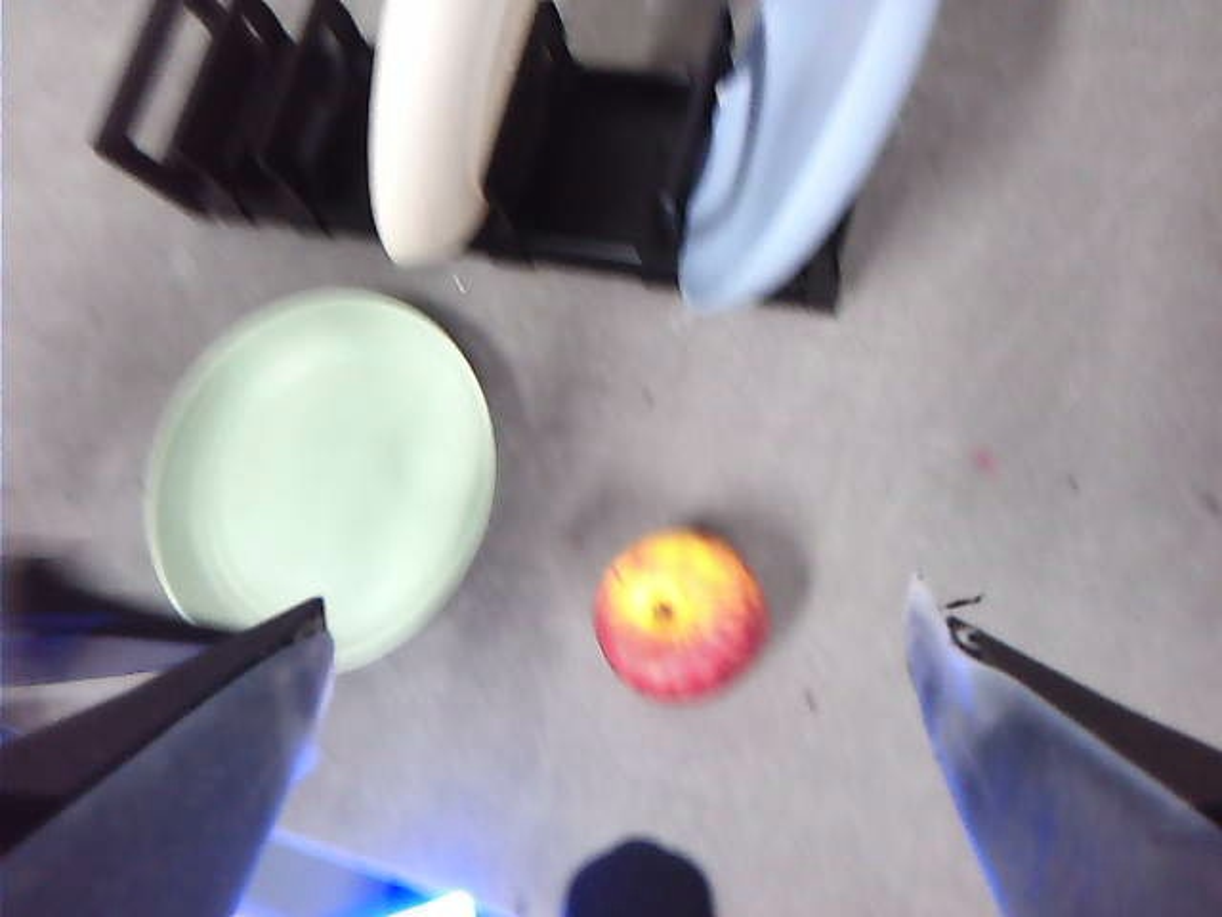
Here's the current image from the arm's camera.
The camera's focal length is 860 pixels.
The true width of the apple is 68 mm.
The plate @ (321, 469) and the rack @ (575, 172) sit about 211 mm from each other.
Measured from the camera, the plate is 470 mm away.
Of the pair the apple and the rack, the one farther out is the rack.
